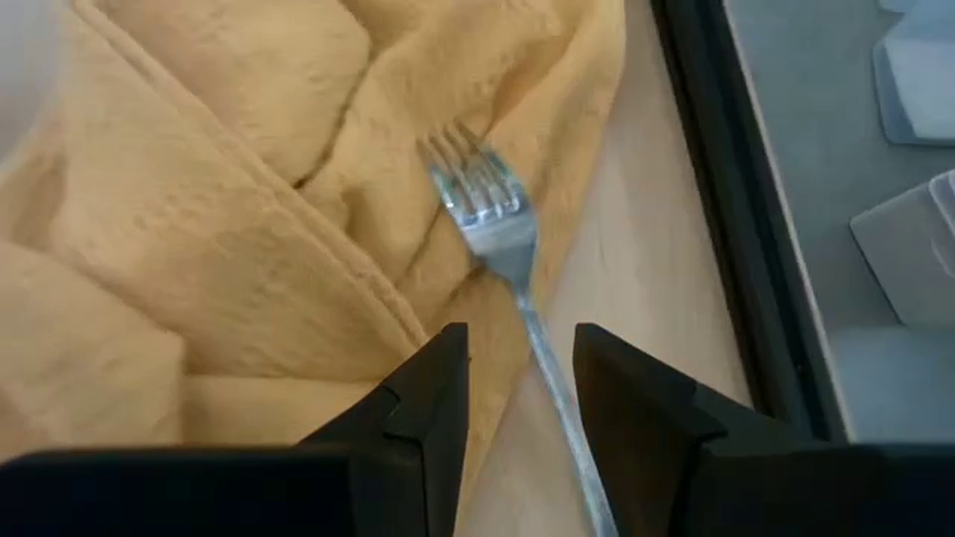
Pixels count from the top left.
**Question:** In your own frame, how far and which ways do you need to move to touch the silver fork near (500, 237)? Measure in inches. Round it.
**Answer:** left: 0 inches, up: 0 inches and forward: 3 inches

